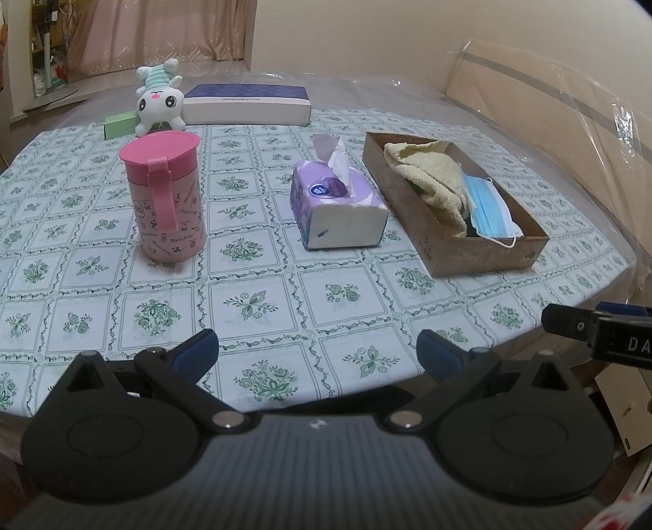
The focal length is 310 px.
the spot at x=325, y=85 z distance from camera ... 117.4 cm
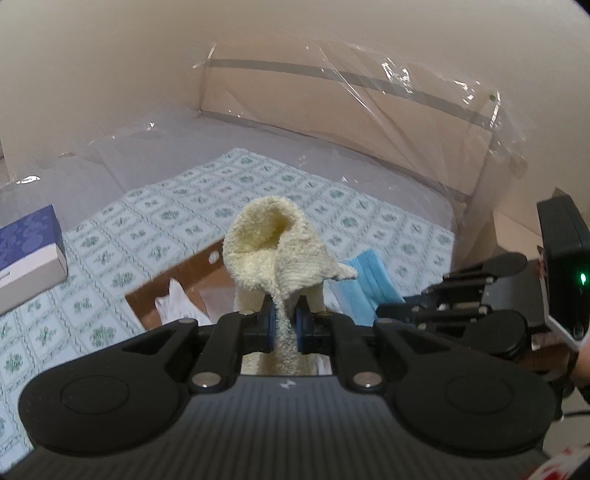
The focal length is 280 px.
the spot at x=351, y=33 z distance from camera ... 98.6 cm
